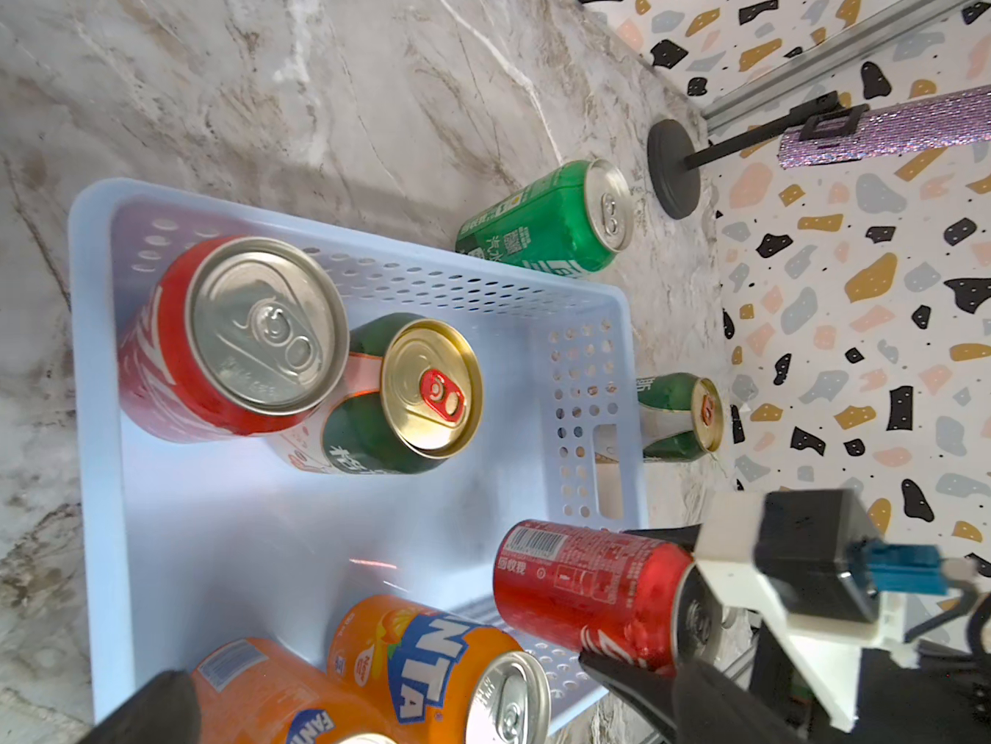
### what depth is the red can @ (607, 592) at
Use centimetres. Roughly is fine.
In this image, the depth of the red can @ (607, 592) is roughly 24 centimetres.

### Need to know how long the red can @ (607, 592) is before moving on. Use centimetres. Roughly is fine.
The true length of the red can @ (607, 592), not its pixel size, is 12 centimetres.

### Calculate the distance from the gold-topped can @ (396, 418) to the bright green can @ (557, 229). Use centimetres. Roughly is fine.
Straight-line distance, the gold-topped can @ (396, 418) to the bright green can @ (557, 229): 18 centimetres.

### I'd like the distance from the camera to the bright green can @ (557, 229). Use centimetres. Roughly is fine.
The distance between the lens and the bright green can @ (557, 229) is 30 centimetres.

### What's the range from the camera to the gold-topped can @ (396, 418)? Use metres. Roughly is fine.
In this image, the depth of the gold-topped can @ (396, 418) is roughly 0.19 metres.

